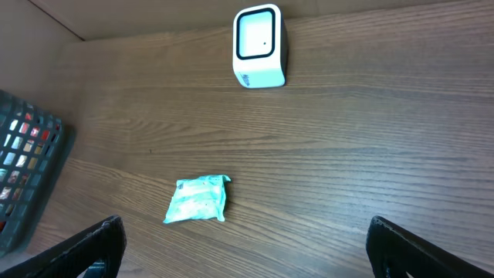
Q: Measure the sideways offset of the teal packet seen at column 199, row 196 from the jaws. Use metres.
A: 0.079 left
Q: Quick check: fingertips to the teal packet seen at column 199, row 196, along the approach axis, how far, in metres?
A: 0.274
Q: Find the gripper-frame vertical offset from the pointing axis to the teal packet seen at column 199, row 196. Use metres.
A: 0.197 down
